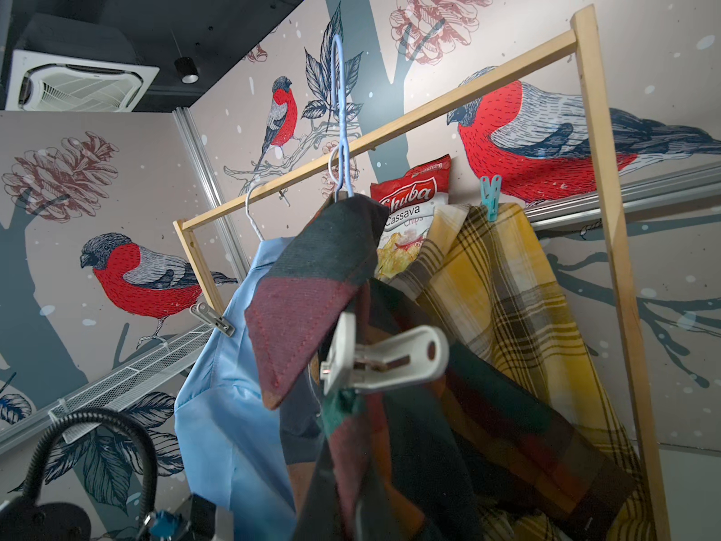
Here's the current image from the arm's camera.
Could you estimate how far the point at <697, 321> is from the camera? Give it in mm.
It's about 524 mm away.
Roughly how far is the point at <424, 110> from the point at <21, 428> in the actual scene? Give it in mm.
It comes to 860 mm.
How far does the camera sit from the point at <21, 428>? Give it in mm.
Around 539 mm.
